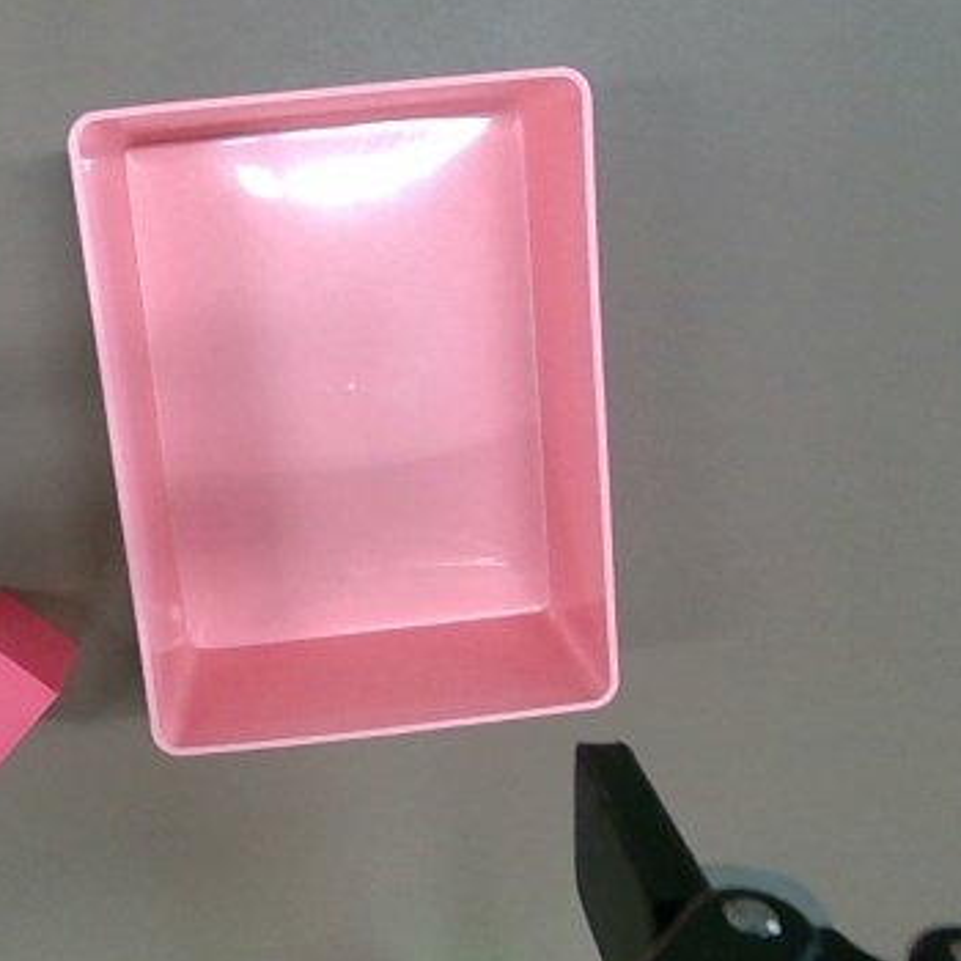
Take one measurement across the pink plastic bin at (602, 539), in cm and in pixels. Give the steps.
Real size ≈ 24.3 cm
Opposite edges: (108, 436), (603, 390)
Size in the image = sqrt((603 - 108)^2 + (436 - 390)^2) = 497 px
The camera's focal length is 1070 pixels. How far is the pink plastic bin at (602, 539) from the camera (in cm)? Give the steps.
Distance from the camera = focal length * real size / size in the image = 1070 * 24.3 / 497 = 52.3 cm
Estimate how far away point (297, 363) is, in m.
0.602
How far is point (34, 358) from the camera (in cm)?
59.6
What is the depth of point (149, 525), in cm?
55.8
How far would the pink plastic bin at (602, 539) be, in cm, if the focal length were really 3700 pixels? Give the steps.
Distance from the camera = focal length * real size / size in the image = 3700 * 24.3 / 497 = 180.9 cm
